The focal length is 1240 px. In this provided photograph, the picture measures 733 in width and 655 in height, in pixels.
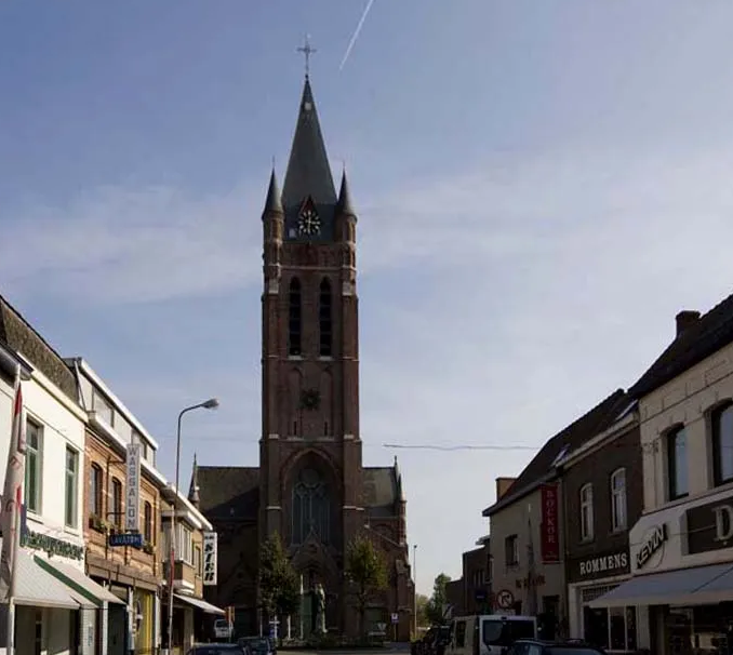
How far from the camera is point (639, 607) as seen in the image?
29449mm

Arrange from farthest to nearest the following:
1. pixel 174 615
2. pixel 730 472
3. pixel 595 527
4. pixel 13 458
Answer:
pixel 174 615 → pixel 595 527 → pixel 730 472 → pixel 13 458

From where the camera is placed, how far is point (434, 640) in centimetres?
4222

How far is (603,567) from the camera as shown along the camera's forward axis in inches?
1322

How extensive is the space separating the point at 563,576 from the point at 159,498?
15.3 metres

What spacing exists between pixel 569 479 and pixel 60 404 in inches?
677

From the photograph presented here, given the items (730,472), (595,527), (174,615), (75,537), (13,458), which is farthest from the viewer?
(174,615)

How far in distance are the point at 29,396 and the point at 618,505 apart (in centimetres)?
1589

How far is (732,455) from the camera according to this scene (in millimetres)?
23758

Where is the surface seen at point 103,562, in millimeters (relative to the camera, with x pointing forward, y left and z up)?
(32273, 6860, -6125)

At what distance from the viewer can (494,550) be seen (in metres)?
52.2

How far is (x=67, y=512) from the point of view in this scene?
28.8 meters

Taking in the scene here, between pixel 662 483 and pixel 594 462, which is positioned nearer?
pixel 662 483

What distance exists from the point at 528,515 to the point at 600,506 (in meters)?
10.1

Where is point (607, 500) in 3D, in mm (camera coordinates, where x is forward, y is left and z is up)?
(33623, -6476, -4670)

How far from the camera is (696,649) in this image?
25467 millimetres

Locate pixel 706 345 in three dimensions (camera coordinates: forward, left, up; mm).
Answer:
(24450, -6667, -347)

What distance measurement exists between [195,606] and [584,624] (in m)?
23.7

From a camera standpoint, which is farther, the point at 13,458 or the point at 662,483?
the point at 662,483

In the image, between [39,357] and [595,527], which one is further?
[595,527]

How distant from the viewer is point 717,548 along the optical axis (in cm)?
2388

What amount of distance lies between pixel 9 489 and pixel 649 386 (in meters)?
15.8

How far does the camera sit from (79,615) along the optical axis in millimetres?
29400
